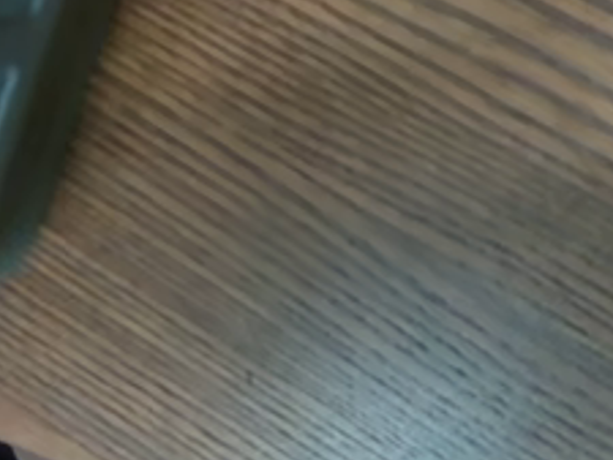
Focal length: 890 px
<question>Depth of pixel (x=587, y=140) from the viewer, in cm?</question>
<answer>roughly 17.8 centimetres</answer>
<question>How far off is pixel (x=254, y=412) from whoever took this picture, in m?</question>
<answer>roughly 0.222 metres</answer>
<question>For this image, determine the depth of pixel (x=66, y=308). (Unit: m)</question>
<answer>roughly 0.235 metres</answer>
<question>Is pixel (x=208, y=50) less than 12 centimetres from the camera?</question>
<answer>no</answer>
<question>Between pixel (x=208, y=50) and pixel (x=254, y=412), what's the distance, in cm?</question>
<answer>roughly 8.6 centimetres</answer>
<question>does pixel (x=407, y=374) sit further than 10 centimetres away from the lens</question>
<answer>yes</answer>
